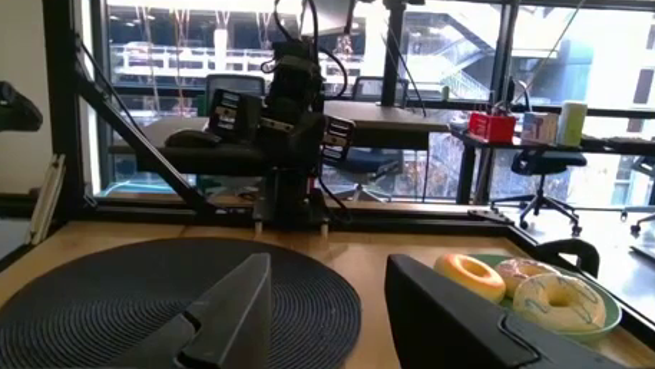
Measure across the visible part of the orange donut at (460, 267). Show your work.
True span ~ 7.8 cm
Edges: (439, 258), (504, 290)
Apparent span = sqrt((504 - 439)**2 + (290 - 258)**2) = 72 px
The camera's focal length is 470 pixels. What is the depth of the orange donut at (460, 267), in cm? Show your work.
Distance from the camera = focal length * true span / apparent span = 470 * 7.8 / 72 = 50.9 cm
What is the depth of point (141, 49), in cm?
336.3
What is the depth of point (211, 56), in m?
3.358
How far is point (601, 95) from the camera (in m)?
3.384
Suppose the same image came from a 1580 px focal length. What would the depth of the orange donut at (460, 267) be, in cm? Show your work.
Distance from the camera = focal length * true span / apparent span = 1580 * 7.8 / 72 = 171.2 cm
